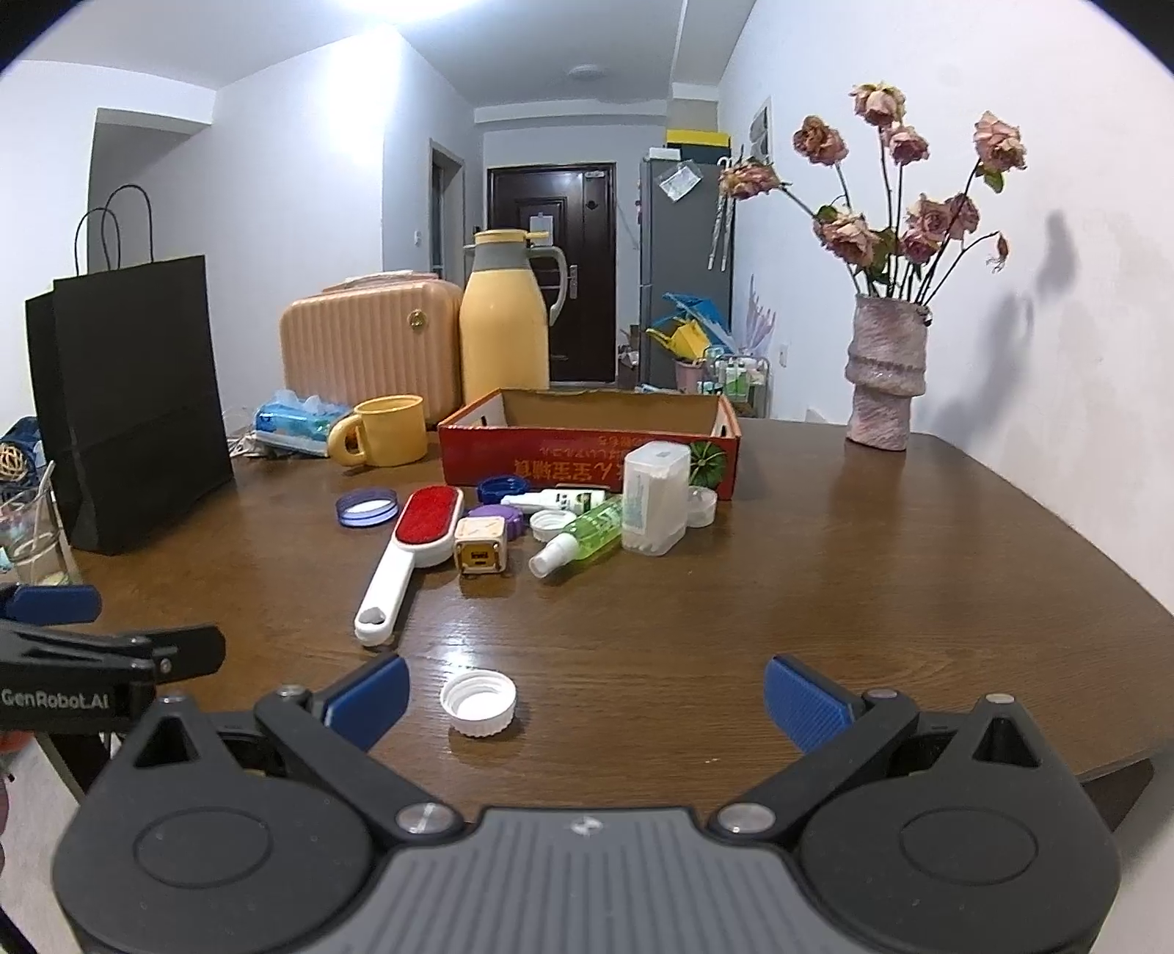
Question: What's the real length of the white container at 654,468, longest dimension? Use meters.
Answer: 0.098

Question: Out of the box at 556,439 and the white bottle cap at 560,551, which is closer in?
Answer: white bottle cap

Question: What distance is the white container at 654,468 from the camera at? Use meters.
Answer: 0.437

